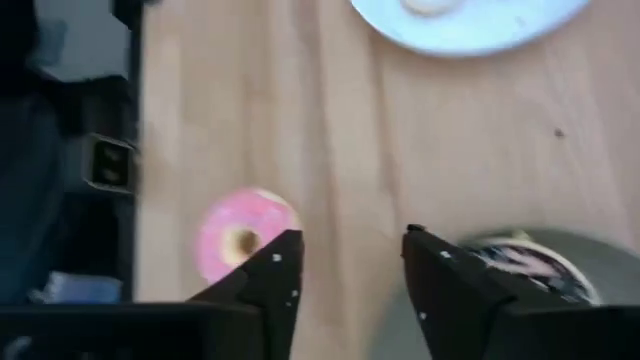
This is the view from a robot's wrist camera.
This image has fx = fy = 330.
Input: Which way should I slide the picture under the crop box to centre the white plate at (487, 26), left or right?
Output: left
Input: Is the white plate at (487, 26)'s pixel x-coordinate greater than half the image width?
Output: yes
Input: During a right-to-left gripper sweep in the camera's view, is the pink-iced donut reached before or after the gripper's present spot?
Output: after
